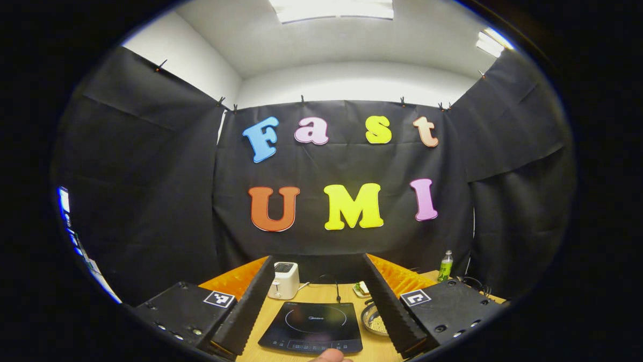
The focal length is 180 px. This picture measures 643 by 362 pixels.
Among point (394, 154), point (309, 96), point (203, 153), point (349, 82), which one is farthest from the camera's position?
point (349, 82)

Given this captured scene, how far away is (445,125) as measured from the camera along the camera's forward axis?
40.55 inches

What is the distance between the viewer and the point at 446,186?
2.983 feet

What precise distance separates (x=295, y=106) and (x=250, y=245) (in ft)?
3.578

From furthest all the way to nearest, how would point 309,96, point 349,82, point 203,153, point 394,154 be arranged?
1. point 349,82
2. point 309,96
3. point 394,154
4. point 203,153

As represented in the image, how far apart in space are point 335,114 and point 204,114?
91.4 cm

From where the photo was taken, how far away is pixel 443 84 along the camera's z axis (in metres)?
1.322

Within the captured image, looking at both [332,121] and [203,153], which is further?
[332,121]

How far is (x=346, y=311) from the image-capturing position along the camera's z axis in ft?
1.400

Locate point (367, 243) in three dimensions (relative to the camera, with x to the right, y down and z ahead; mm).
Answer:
(259, 400, 890)

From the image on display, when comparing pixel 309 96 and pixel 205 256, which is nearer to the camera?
pixel 205 256

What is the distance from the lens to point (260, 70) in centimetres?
177.1

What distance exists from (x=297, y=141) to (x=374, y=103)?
0.687 metres

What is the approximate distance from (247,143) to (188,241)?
787mm

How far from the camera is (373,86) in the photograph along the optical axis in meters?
1.445

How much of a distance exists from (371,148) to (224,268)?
4.156 feet

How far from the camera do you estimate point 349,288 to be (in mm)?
680

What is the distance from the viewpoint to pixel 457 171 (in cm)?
90.4

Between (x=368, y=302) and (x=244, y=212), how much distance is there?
84.2 centimetres

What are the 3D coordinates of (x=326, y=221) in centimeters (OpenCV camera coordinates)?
(3.0, 26.1, 94.0)

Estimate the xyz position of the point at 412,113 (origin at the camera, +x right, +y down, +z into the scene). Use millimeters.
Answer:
(726, -612, 1129)

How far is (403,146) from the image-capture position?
1.048 meters

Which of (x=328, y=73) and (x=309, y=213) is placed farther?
(x=328, y=73)
